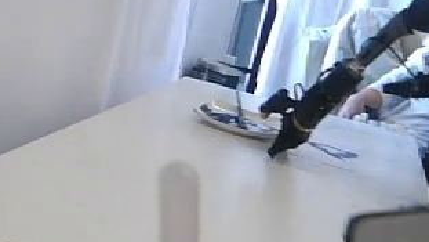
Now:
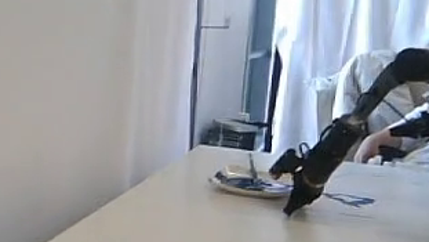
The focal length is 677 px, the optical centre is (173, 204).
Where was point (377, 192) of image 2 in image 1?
[360, 148]
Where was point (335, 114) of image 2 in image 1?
[327, 64]
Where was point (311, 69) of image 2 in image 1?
[306, 18]
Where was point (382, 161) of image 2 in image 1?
[368, 119]
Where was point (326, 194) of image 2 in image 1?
[310, 142]
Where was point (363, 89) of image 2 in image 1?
[360, 42]
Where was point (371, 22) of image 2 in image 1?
out of view
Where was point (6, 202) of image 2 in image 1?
out of view
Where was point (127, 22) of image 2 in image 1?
out of view
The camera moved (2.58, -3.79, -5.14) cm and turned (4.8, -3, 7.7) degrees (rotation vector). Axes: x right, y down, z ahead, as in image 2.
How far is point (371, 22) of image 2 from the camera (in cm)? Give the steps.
Match in image 1: out of view, so can't triangulate
Estimated depth ~ 339.3 cm
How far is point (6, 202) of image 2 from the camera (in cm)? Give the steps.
Match in image 1: out of view, so can't triangulate
Estimated depth ~ 126.7 cm
